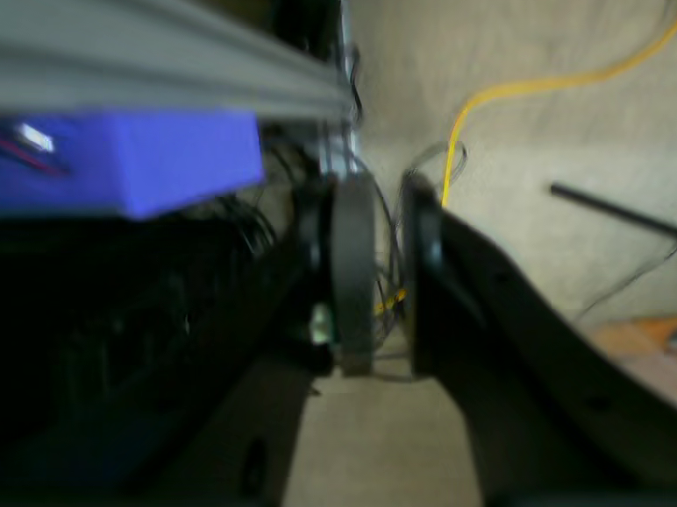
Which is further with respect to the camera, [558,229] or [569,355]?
[558,229]

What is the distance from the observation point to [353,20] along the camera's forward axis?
2.565 feet

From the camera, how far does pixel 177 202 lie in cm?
22.1

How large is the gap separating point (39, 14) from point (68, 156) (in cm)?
5.0

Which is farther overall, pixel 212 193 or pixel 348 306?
pixel 212 193

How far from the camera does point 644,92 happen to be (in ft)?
2.402

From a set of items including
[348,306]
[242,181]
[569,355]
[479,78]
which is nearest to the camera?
[569,355]

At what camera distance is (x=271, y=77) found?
393 mm

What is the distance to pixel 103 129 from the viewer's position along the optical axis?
0.185 meters

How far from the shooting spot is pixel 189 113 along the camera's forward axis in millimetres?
233

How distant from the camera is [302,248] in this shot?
93 millimetres

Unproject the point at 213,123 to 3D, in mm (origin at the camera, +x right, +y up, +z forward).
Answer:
(-64, 68, 254)

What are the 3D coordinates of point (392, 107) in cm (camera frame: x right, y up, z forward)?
(9.4, 25.2, 81.2)

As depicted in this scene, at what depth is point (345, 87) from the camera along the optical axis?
0.728 meters

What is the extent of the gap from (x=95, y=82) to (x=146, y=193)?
0.044 m

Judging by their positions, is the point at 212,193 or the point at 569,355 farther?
the point at 212,193

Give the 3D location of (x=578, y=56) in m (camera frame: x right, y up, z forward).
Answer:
(0.390, 0.321, 0.735)

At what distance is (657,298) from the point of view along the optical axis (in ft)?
2.670

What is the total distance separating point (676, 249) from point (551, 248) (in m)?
0.216

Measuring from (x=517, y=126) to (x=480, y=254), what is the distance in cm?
78.4

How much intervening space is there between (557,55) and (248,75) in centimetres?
61.0

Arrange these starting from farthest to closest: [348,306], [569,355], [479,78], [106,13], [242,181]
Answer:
[479,78] → [242,181] → [106,13] → [348,306] → [569,355]

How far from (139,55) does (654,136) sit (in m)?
0.824
